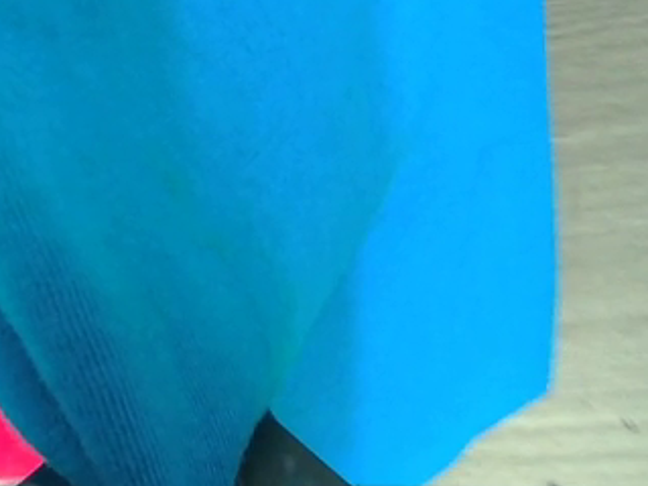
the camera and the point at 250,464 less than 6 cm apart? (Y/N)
N.
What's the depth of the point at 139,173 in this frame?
About 10.1 cm.
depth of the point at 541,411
About 33.5 cm.
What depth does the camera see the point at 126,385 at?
About 8.3 cm.
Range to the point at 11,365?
About 8.0 cm.
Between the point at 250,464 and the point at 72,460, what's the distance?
About 2.0 cm.
